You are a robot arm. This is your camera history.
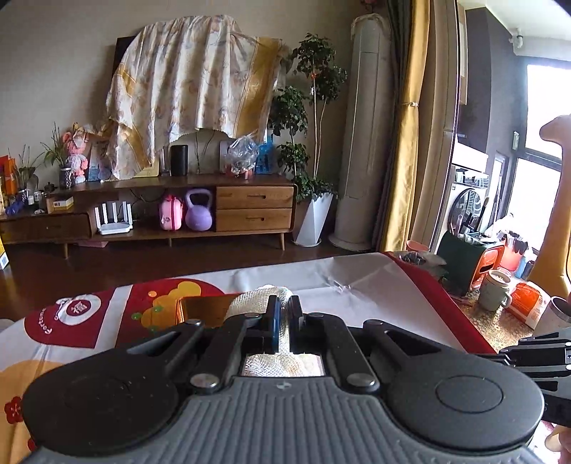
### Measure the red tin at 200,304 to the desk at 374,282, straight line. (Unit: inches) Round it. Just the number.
15

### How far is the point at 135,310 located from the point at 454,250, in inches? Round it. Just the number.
29

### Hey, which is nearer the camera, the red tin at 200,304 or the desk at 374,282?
red tin

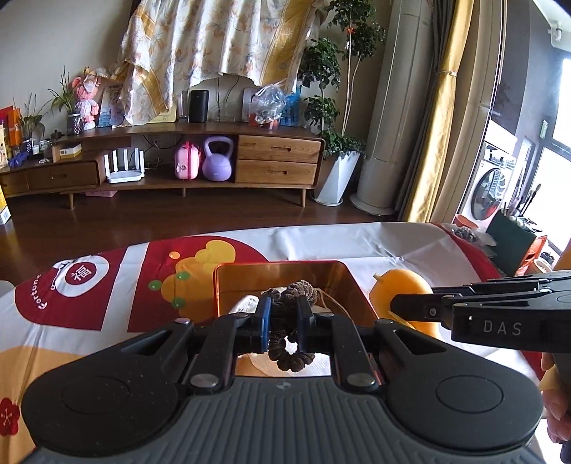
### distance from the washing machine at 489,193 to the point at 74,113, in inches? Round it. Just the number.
121

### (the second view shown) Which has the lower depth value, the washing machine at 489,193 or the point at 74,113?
point at 74,113

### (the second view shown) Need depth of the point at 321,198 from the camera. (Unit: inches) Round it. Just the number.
71

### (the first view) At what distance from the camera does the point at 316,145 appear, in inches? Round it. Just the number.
70

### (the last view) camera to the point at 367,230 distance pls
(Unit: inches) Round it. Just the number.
23

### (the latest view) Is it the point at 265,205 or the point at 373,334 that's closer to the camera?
point at 373,334

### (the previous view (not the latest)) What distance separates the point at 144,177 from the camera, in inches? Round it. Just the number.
62

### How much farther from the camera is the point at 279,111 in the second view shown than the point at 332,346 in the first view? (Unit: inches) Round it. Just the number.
55

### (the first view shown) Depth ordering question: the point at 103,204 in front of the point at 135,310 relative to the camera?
no

